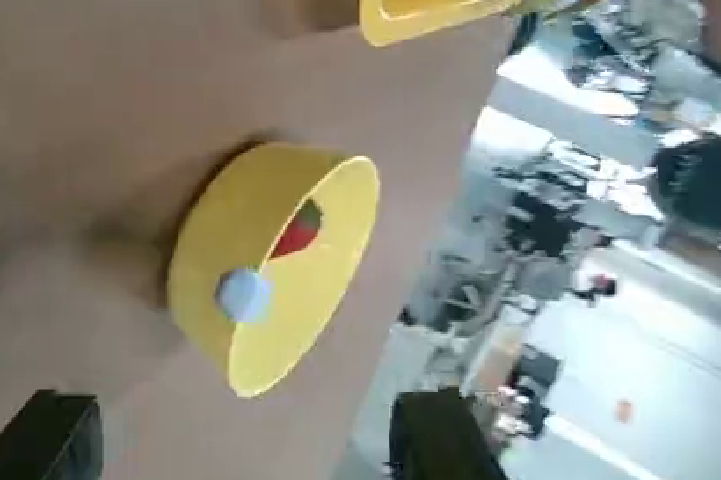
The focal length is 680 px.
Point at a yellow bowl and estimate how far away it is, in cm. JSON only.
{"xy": [257, 349], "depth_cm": 32.5}
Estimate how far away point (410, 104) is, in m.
0.469
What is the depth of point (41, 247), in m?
0.220
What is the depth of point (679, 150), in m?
1.938
